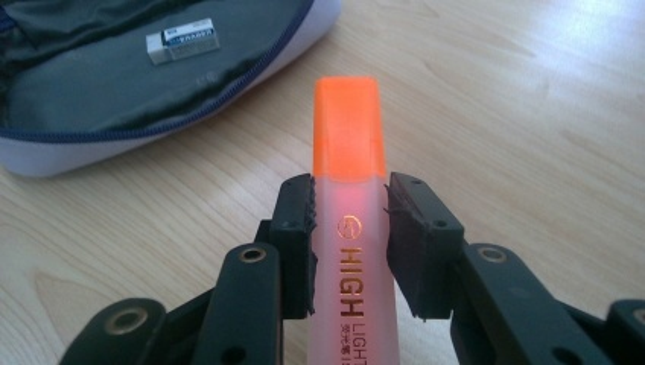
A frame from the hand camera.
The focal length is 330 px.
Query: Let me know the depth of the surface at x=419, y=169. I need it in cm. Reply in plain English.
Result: The distance between the lens and the surface at x=419, y=169 is 18.1 cm.
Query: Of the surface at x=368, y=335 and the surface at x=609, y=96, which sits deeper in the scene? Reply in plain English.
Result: Between the surface at x=368, y=335 and the surface at x=609, y=96, the more distant from the lens is the surface at x=609, y=96.
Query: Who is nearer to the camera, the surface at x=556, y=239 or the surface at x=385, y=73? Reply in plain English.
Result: In this photo, of the surface at x=556, y=239 and the surface at x=385, y=73, the one closer to the camera is the surface at x=556, y=239.
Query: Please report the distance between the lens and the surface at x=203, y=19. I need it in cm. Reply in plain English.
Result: From the viewpoint of this photo, the surface at x=203, y=19 is 23.0 cm away.
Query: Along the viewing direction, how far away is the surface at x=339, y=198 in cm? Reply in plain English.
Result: The range from the camera to the surface at x=339, y=198 is 9.6 cm.
